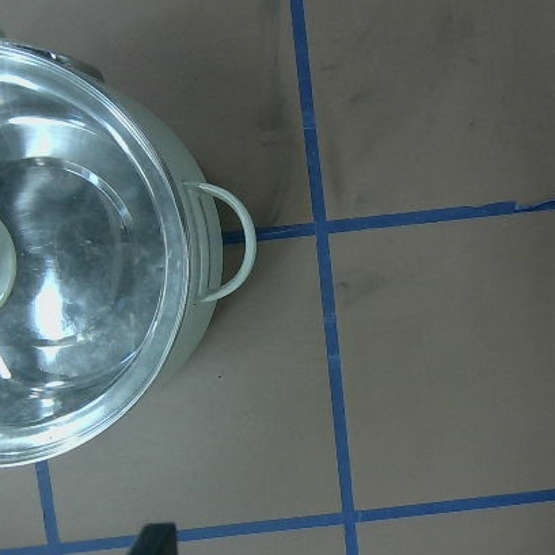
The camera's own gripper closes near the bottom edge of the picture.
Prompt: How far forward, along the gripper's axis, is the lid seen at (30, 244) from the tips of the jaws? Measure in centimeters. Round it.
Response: 21 cm.

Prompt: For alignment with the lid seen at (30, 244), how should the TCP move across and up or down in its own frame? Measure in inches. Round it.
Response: 7 in left, 3 in up.

